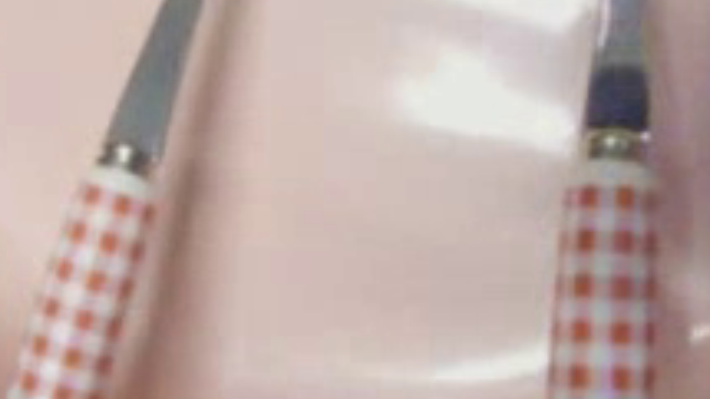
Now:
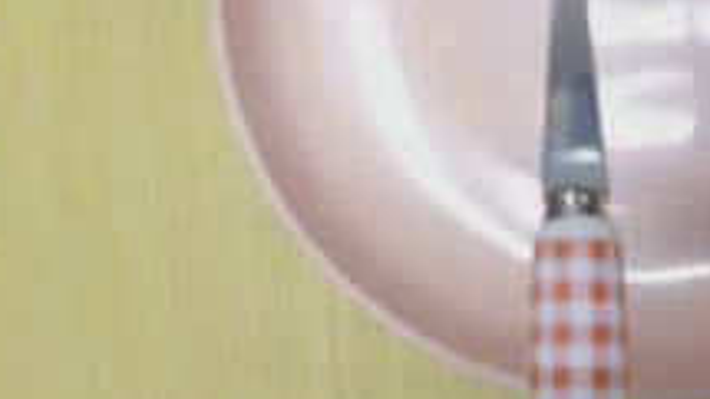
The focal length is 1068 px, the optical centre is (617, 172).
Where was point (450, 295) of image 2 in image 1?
out of view
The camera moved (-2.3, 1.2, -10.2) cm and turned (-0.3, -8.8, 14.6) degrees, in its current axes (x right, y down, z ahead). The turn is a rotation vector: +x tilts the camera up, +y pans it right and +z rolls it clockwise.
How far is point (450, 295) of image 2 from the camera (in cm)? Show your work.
Same point in image 1: out of view, so can't triangulate
Estimated depth ≈ 24.1 cm
